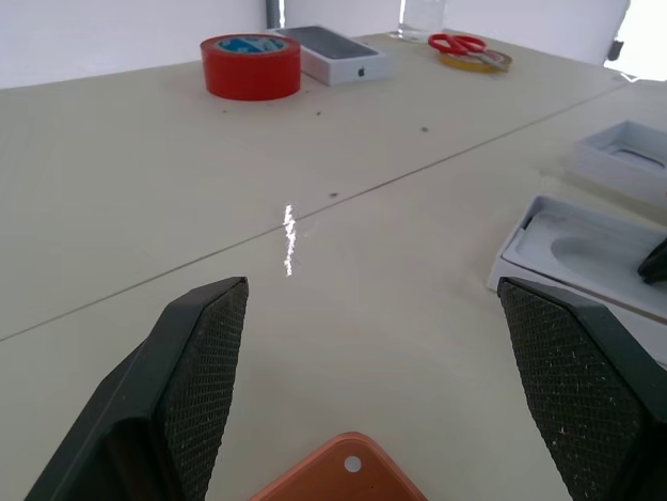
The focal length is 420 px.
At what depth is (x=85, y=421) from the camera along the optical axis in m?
0.058

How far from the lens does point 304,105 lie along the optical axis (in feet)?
1.482

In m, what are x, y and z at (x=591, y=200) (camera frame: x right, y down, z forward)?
(0.196, -0.038, 0.319)

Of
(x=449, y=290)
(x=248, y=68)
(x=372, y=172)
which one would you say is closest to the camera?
(x=449, y=290)

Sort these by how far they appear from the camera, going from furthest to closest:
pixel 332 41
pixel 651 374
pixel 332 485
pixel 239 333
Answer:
pixel 332 41, pixel 332 485, pixel 239 333, pixel 651 374

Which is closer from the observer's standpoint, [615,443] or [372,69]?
[615,443]

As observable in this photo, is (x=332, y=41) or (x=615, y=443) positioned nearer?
(x=615, y=443)

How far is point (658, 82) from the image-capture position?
58.8 centimetres

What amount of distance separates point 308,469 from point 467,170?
0.906ft

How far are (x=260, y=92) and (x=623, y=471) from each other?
0.454 meters

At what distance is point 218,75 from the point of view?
1.471ft

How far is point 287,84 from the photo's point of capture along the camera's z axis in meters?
0.464

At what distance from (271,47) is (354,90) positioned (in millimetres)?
104

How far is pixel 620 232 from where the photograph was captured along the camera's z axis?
0.853 ft

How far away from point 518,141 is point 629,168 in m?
0.103

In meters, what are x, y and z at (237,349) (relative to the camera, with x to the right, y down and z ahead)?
(-0.021, 0.022, 0.094)

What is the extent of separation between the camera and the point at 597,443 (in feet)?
0.217

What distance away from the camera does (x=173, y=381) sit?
6.2 centimetres

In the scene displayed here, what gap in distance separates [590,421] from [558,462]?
0.046ft

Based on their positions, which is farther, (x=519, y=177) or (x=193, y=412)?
(x=519, y=177)

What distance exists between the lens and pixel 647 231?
0.833 feet

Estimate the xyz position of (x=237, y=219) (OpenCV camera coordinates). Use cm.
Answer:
(-6.3, -2.0, 27.6)

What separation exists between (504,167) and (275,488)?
0.312 meters
